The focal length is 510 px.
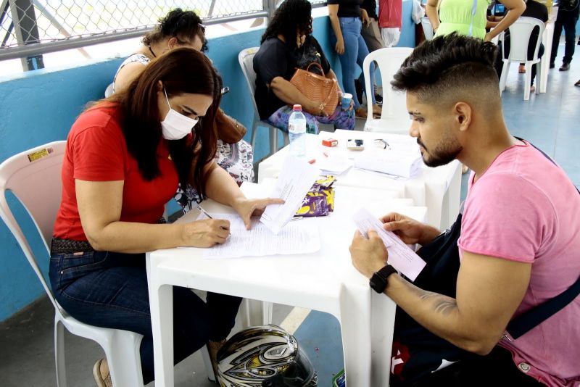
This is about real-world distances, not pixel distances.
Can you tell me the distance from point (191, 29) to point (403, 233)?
1.82m

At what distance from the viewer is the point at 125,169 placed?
1556 millimetres

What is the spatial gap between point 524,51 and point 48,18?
550cm

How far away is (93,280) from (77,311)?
10cm

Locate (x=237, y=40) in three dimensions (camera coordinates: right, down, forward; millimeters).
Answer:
(-392, -1137, 3828)

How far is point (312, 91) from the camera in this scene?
3.59 metres

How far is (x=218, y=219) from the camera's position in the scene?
1.53 m

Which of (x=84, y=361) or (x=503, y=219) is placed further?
(x=84, y=361)

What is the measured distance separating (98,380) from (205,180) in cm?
74

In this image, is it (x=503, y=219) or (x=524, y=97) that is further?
(x=524, y=97)

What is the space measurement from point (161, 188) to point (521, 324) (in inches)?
43.7

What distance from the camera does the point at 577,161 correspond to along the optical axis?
407 cm

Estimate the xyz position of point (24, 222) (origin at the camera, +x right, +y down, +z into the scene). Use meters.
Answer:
(-1.19, 0.13, 2.30)

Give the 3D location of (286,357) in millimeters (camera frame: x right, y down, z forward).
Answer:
(-12, 508, 1590)

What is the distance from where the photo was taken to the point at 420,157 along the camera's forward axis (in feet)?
7.10

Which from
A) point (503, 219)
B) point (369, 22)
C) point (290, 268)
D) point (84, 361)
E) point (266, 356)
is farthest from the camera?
point (369, 22)

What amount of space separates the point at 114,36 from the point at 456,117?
226cm

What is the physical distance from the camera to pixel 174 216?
3240 millimetres

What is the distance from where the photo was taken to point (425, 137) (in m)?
1.31

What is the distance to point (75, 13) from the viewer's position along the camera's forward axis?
2652 mm

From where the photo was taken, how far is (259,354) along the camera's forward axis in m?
1.61

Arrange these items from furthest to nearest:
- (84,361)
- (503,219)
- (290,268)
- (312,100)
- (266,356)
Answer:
(312,100), (84,361), (266,356), (290,268), (503,219)

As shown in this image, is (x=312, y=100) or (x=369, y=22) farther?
(x=369, y=22)
